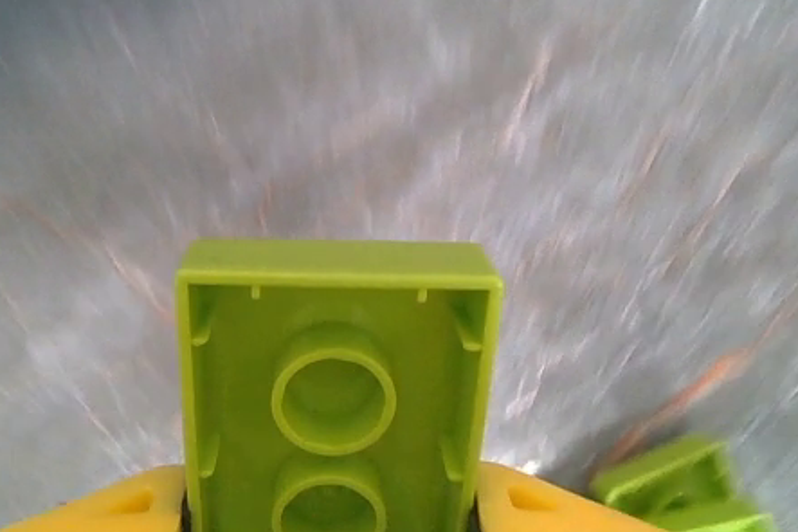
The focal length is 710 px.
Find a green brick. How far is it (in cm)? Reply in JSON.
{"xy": [335, 357], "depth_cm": 8.1}
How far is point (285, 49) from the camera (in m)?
0.170
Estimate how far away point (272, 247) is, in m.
0.080
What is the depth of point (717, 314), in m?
0.185
